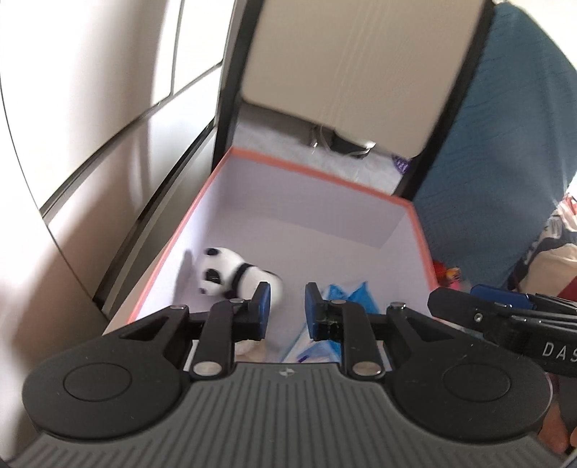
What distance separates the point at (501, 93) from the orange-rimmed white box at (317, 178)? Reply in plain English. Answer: About 332 millimetres apart.
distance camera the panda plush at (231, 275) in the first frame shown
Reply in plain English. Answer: The camera is 317 millimetres from the panda plush at (231, 275) in the first frame shown.
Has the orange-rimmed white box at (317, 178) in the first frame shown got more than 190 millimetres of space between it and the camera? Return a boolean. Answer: True
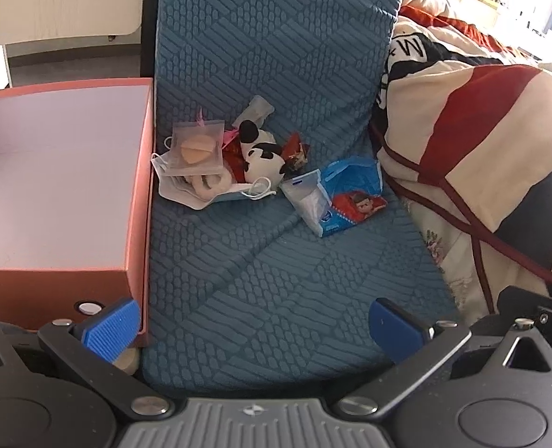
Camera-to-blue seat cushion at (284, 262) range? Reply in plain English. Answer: I'd estimate 421 millimetres.
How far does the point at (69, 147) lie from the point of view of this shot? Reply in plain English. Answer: Close to 490 millimetres.
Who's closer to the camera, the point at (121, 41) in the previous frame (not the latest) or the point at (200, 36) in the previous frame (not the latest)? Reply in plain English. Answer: The point at (121, 41) in the previous frame (not the latest) is closer.
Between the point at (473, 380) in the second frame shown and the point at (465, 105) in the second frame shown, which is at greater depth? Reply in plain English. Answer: Farther: the point at (465, 105) in the second frame shown
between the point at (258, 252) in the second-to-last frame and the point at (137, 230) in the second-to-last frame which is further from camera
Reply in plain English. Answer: The point at (137, 230) in the second-to-last frame is deeper.
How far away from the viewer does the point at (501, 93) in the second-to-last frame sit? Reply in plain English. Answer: Close to 277 millimetres.
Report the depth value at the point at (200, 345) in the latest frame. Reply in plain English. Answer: 328 millimetres or so.
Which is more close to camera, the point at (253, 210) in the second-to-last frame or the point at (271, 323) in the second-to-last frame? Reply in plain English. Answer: The nearer one is the point at (271, 323) in the second-to-last frame.
